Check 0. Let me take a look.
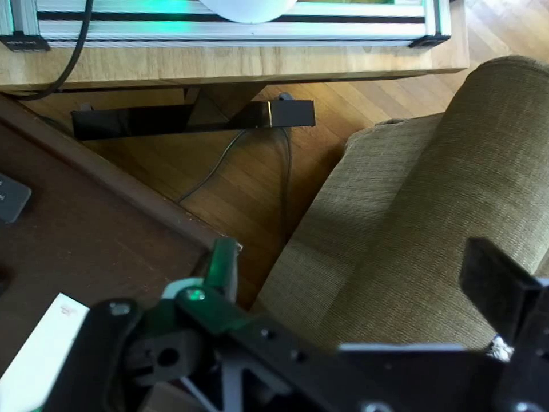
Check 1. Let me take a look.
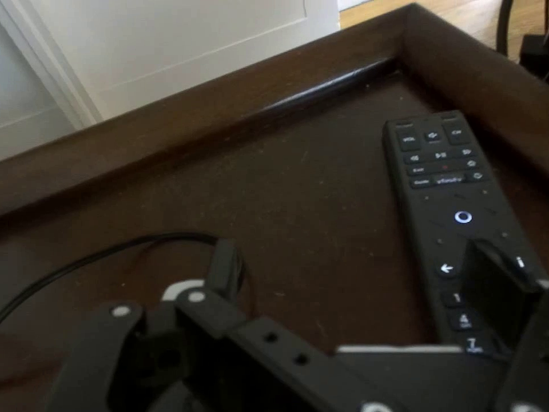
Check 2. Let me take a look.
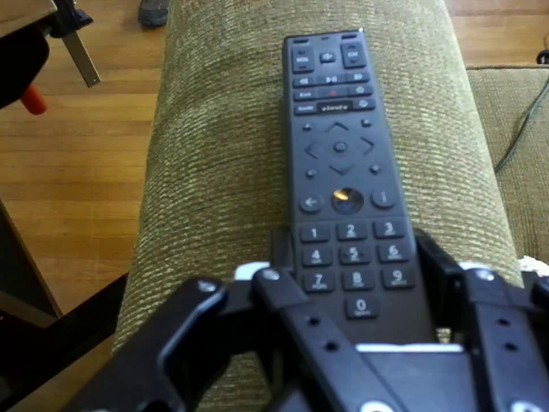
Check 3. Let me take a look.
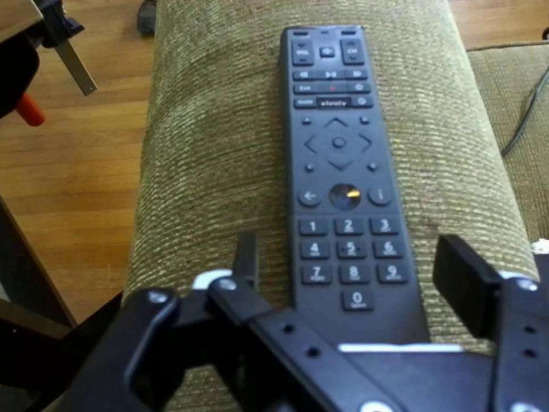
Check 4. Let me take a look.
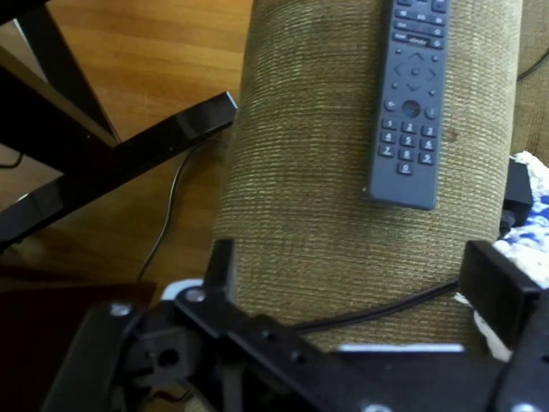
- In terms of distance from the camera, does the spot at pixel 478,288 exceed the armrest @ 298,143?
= no
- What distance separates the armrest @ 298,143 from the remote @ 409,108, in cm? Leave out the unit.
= 8.2
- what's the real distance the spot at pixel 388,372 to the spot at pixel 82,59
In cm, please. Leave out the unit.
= 120.3
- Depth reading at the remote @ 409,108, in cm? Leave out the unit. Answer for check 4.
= 28.3
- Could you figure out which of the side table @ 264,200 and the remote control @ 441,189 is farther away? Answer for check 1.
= side table
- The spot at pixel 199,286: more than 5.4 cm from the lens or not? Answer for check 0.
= yes
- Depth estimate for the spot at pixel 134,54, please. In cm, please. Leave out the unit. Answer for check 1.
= 129.9
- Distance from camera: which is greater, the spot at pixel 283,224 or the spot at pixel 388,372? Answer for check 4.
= spot at pixel 283,224
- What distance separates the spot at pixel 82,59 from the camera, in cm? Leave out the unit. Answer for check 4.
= 108.7
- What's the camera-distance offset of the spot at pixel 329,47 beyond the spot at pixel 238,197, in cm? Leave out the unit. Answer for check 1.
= 4.0
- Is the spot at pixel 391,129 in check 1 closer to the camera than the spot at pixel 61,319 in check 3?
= yes
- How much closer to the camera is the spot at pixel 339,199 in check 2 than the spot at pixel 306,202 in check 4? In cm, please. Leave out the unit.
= 14.1
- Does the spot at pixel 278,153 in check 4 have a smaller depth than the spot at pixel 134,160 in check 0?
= yes
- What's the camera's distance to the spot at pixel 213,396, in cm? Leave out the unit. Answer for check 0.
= 10.5
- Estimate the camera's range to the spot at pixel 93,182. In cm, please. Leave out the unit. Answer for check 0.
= 51.3
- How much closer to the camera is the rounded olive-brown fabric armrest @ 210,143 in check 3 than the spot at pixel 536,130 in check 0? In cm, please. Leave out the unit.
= 39.7
